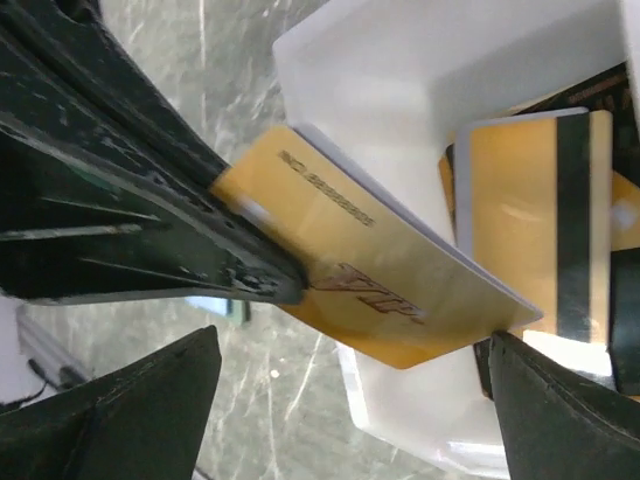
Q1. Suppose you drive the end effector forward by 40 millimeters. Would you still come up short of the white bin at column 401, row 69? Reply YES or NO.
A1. YES

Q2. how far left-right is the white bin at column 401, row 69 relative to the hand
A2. right 17 millimeters

